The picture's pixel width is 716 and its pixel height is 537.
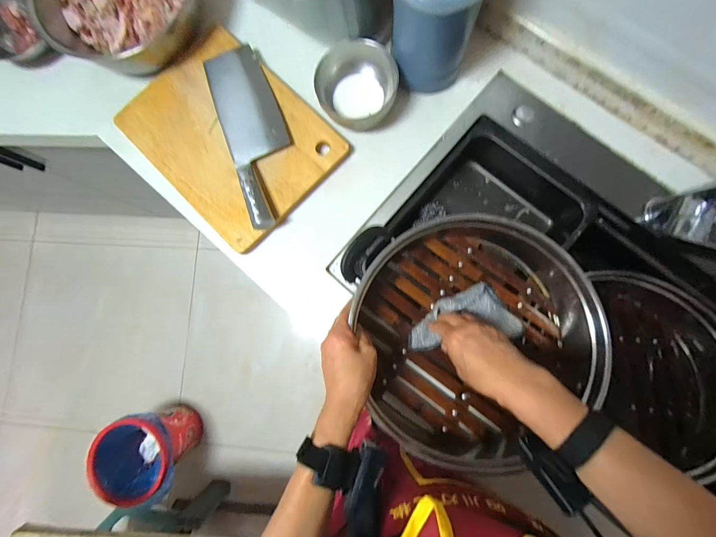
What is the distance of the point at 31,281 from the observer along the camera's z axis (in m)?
1.33

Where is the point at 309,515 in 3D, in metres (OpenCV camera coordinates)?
(-0.045, 0.227, 0.289)

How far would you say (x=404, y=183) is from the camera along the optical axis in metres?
0.52

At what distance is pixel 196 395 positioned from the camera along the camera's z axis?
127.7 centimetres

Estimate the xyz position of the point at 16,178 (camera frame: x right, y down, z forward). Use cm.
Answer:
(-130.4, -34.2, 120.1)

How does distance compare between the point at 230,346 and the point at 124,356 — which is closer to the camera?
the point at 230,346

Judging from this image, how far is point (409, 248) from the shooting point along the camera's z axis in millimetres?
503

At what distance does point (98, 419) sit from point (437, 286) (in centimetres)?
180.7

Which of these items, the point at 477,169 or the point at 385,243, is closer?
the point at 385,243

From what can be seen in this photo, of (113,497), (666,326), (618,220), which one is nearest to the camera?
(618,220)

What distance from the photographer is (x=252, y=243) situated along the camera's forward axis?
50.8 cm

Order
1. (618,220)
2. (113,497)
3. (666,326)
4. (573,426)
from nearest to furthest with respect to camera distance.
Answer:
1. (573,426)
2. (618,220)
3. (666,326)
4. (113,497)

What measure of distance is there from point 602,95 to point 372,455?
0.62m

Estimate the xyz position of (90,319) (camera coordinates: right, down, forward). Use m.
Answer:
(-1.248, 0.238, 1.464)

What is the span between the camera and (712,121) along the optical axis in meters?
0.44

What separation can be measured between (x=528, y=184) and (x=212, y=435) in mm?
1395

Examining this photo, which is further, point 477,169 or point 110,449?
point 110,449

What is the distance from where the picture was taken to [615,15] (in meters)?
0.43

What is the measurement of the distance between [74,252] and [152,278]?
1.062ft

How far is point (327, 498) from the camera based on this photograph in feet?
0.99

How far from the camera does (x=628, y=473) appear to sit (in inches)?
9.79

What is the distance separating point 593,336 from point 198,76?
72.5cm

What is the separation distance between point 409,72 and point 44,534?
126.5 cm
